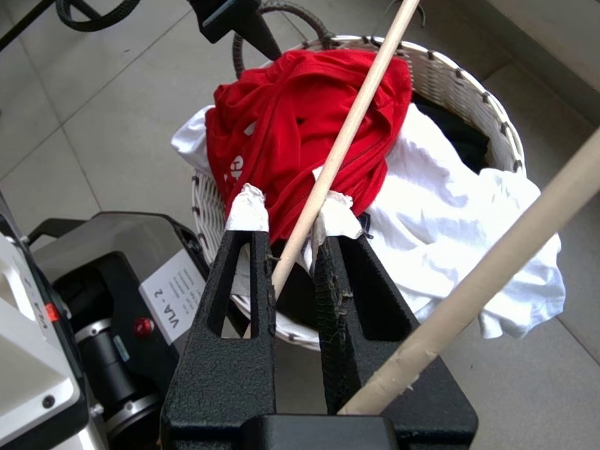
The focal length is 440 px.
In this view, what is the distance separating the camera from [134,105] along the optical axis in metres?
1.096

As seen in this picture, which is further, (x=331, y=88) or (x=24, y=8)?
(x=24, y=8)

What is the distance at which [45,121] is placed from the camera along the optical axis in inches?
46.89

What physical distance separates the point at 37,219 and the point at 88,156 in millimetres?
223

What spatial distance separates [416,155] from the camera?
481mm

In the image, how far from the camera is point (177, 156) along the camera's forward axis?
1019 mm

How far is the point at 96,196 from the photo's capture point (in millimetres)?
1075

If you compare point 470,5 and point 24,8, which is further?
point 24,8

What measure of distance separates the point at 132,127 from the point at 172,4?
13.48 inches

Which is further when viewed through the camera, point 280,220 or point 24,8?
point 24,8

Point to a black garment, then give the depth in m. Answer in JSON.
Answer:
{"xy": [452, 134], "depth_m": 0.534}

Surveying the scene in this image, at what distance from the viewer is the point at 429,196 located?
0.467 metres

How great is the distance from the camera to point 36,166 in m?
1.168

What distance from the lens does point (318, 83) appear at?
464 millimetres

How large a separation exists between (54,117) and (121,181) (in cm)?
34.1

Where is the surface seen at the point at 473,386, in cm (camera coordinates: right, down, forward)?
(27.8, 26.1, 75.4)

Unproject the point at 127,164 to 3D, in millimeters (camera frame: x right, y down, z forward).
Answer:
(-428, -149, 1064)

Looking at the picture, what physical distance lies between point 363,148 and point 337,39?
0.568 ft
